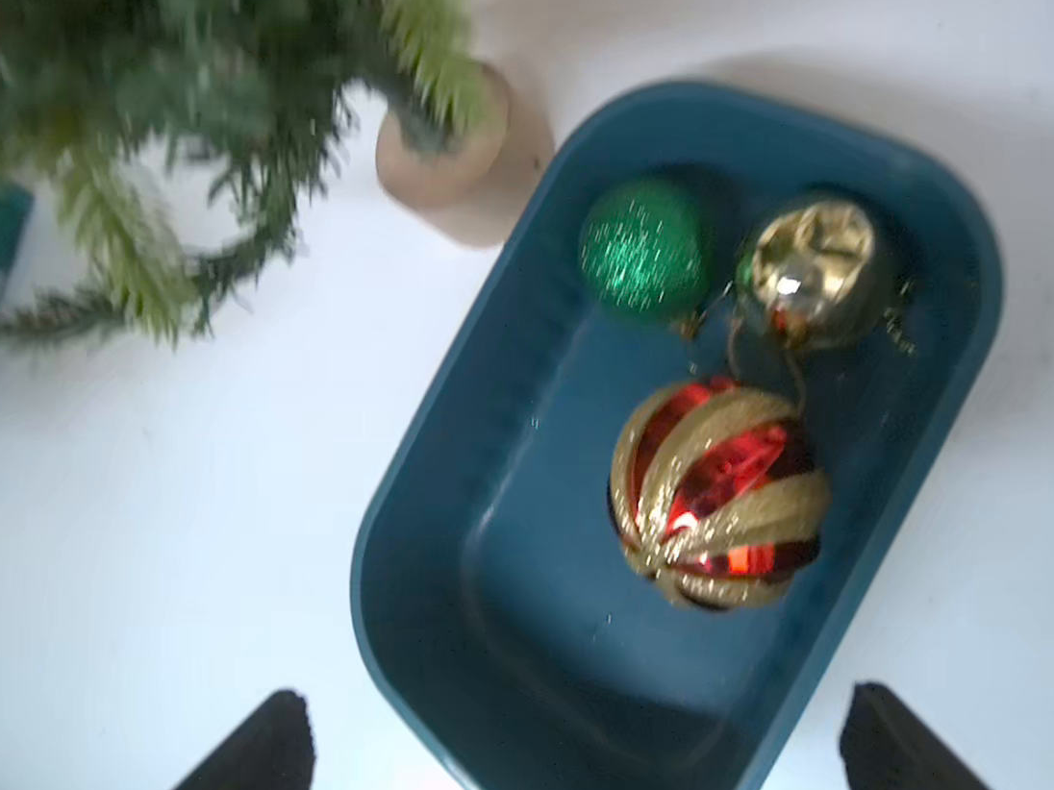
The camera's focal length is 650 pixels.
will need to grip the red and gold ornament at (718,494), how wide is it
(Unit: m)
About 0.073 meters.
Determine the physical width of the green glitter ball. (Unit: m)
About 0.050 meters.
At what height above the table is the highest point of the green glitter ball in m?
About 0.051 meters.
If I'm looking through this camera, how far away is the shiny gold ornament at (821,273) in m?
About 0.221 meters.
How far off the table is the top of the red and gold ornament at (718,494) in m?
About 0.068 meters.
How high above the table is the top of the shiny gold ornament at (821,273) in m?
About 0.054 meters.
